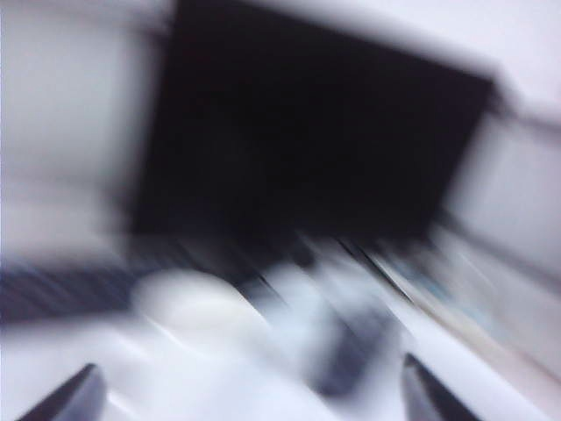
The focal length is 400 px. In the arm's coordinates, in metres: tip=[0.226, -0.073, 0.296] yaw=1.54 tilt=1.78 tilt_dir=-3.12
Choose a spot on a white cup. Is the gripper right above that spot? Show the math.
White cup: at (197, 307)
Spot straight below the gripper: below the picture
Gap right in the picture ≈ -0.039 m
Gap up in the picture ≈ 0.231 m
Picture right, in the arm's axes = (cos(yaw), sin(yaw)) = (cos(1.54), sin(1.54)) = (0.031, 1.000)
Picture up, in the arm's axes = (-sin(yaw), cos(yaw)) = (-1.000, 0.031)
Move = gap right · picture right + gap up · picture up = -0.039 · (0.031, 1.000) + 0.231 · (-1.000, 0.031) = (-0.232, -0.032) m
Goal = tip + move = (0.226, -0.073) + (-0.232, -0.032) = (-0.006, -0.105) m
Length of the move = √((-0.232)² + (-0.032)²) = 0.234 m
Lined up (within 0.02 m)? 0.234 ≥ 0.02, so no
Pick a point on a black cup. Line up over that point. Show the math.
Black cup: at (351, 351)
Spot straight below the gripper: below the picture
Gap right in the picture ≈ 0.127 m
Gap up in the picture ≈ 0.296 m
Picture right, in the arm's axes = (cos(yaw), sin(yaw)) = (cos(1.54), sin(1.54)) = (0.031, 1.000)
Picture up, in the arm's axes = (-sin(yaw), cos(yaw)) = (-1.000, 0.031)
Move = gap right · picture right + gap up · picture up = 0.127 · (0.031, 1.000) + 0.296 · (-1.000, 0.031) = (-0.292, 0.136) m
Goal = tip + move = (0.226, -0.073) + (-0.292, 0.136) = (-0.066, 0.063) m
Length of the move = √((-0.292)² + 0.136²) = 0.322 m
Lined up already (within 0.02 m)? 0.322 ≥ 0.02, so no
